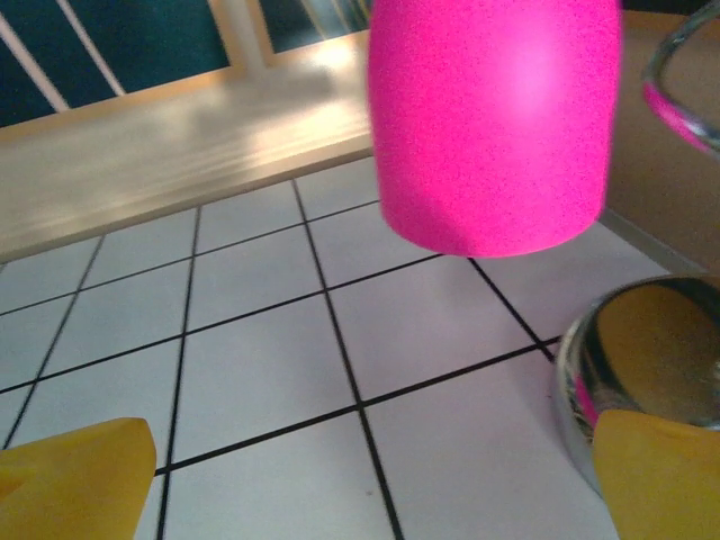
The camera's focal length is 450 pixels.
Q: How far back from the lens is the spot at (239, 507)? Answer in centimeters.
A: 19.7 cm
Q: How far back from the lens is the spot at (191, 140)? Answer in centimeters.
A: 45.5 cm
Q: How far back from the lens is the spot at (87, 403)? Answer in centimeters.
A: 26.7 cm
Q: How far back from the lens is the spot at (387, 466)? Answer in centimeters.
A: 19.9 cm
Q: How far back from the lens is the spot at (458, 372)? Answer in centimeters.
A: 23.4 cm
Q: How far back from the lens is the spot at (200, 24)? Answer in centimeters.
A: 40.5 cm
